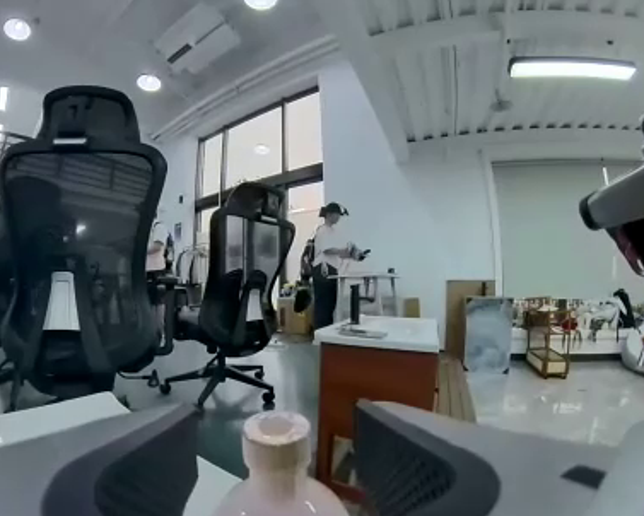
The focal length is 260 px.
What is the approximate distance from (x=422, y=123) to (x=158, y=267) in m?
3.508

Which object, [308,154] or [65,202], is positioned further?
[308,154]

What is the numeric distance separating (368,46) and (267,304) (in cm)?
192.1

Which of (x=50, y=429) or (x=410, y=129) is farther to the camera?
(x=410, y=129)

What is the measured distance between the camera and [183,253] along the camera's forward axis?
4531mm

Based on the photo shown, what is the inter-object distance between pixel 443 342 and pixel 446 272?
0.879 meters

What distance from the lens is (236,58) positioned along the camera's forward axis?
4086mm

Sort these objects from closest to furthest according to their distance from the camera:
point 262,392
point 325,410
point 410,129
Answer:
point 325,410
point 262,392
point 410,129

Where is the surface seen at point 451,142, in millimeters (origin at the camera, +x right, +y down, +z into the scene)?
(1744, -1527, 3246)

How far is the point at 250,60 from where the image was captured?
13.313 feet

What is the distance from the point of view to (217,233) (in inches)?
40.79

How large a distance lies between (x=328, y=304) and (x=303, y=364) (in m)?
0.772

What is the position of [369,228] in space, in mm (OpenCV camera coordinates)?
(654, -409, 3571)

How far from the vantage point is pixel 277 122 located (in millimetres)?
4525

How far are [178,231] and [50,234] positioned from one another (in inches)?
198.24

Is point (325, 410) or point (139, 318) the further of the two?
point (325, 410)

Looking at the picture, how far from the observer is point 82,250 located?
0.499 meters

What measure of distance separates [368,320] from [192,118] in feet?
18.073

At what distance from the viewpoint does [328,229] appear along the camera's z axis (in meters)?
2.658

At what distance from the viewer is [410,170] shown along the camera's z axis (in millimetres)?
3427

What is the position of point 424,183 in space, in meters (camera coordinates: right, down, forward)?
(1.359, -0.980, 3.364)

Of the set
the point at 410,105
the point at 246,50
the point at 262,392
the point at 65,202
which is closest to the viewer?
the point at 65,202

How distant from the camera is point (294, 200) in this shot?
14.137ft
